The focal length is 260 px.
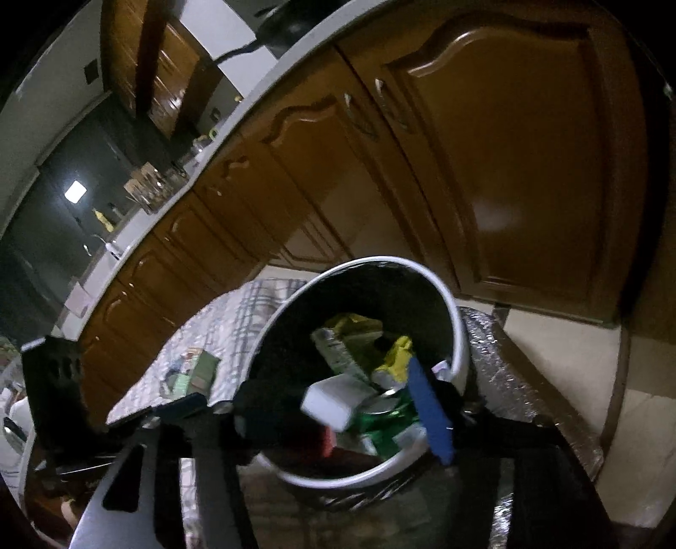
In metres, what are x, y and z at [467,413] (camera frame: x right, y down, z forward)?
(0.044, 0.044, 0.078)

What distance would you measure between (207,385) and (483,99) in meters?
0.559

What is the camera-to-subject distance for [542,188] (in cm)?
31.2

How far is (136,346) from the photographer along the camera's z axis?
1.199m

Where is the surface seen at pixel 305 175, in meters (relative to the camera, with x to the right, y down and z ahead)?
(-0.107, -0.318, 0.669)

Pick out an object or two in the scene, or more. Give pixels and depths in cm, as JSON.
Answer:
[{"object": "bin", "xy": [459, 338], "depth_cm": 14.4}]

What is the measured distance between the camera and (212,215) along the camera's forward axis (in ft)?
4.654

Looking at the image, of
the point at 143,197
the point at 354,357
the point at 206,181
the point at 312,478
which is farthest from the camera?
the point at 143,197

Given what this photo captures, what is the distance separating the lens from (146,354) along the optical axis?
4.088ft

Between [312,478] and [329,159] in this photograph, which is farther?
[329,159]

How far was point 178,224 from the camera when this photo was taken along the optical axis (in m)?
1.292

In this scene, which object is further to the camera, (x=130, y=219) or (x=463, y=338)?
(x=130, y=219)

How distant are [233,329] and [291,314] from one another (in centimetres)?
12.3

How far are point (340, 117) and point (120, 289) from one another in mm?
1499

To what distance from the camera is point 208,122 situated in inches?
61.35

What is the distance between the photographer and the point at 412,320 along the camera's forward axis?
25.9 centimetres

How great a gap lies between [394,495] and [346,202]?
66.0 centimetres

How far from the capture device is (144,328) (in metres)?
1.228
